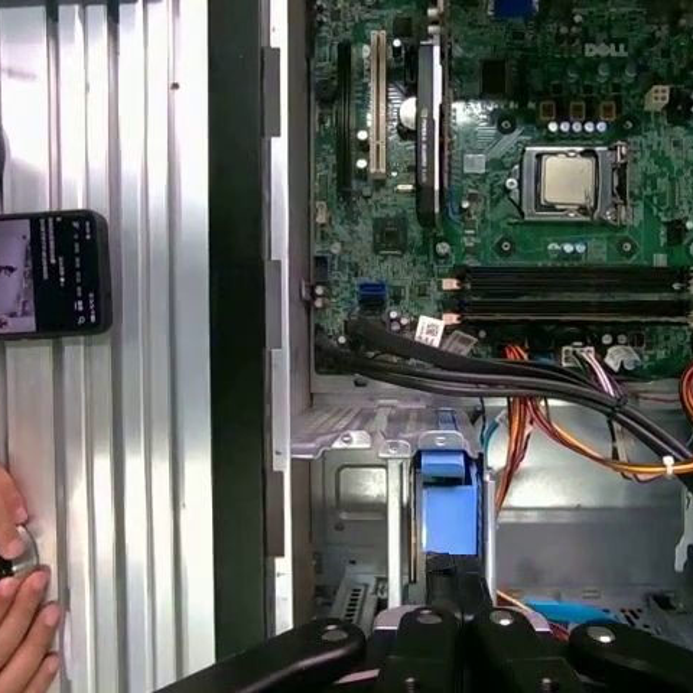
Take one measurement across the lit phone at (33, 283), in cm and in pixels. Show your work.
Physical size ≈ 7.9 cm
Endpoints: (30, 213), (36, 337)
Size in the image = √((36 − 30)² + (337 − 213)²) = 124 px
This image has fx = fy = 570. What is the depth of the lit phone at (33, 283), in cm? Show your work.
Distance from the camera = focal length × physical size ÷ size in the image = 570 × 7.9 ÷ 124 = 36.3 cm
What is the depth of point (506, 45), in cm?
34.8
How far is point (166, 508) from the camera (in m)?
0.377
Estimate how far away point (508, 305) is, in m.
0.343
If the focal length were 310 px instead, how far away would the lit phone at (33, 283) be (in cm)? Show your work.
Distance from the camera = focal length × physical size ÷ size in the image = 310 × 7.9 ÷ 124 = 19.8 cm
